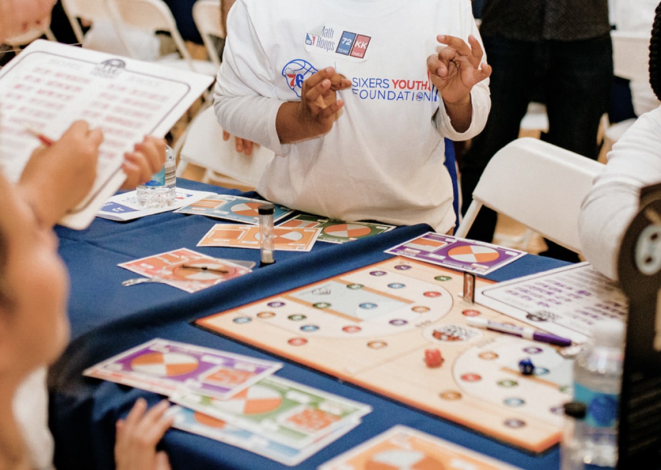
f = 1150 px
Q1. How much does the card with pie chart seen at <281, 411> measure along its longest side? Round it.
A1. around 0.2 metres

Q2. please estimate depth for the wooden basketball board game
Round it.
A2. Approximately 1.4 metres.

Q3. Compute the depth of the card with pie chart seen at <281, 411> in camera coordinates. Round it.
A3. Estimated at 1.2 metres.

Q4. Distance of the water bottle seen at <160, 185> from the lens? Round it.
A4. 1.9 metres, roughly.

